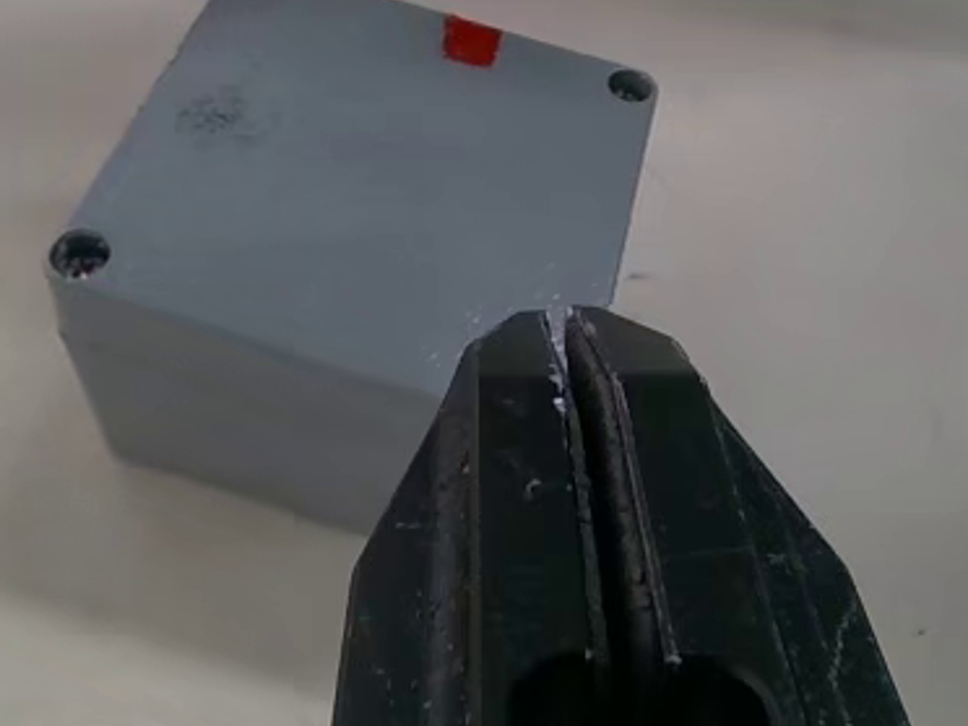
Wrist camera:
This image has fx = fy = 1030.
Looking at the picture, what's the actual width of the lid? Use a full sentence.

The physical width of the lid comes out to 7.3 centimetres.

